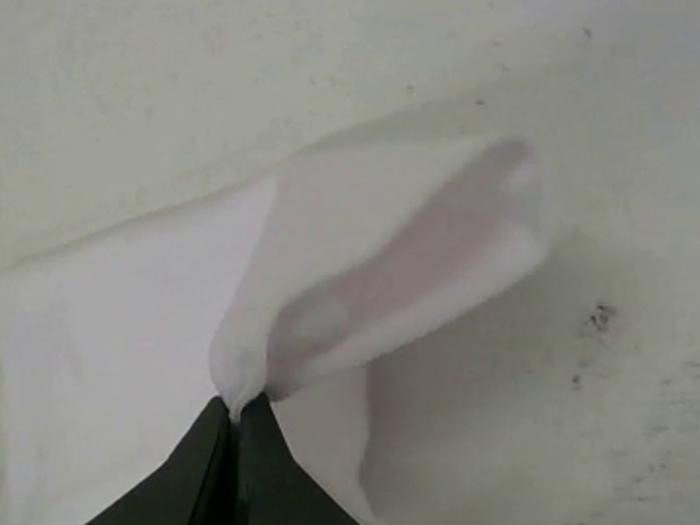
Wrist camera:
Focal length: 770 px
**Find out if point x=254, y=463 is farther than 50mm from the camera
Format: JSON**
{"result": true}

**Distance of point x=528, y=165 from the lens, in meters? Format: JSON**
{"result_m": 0.230}

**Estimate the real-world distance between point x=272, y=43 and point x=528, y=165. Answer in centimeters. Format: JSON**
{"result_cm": 12.1}

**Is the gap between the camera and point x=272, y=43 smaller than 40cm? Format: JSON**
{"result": true}

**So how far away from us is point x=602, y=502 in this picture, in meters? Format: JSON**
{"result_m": 0.212}

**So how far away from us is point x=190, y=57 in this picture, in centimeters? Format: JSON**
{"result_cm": 32.8}

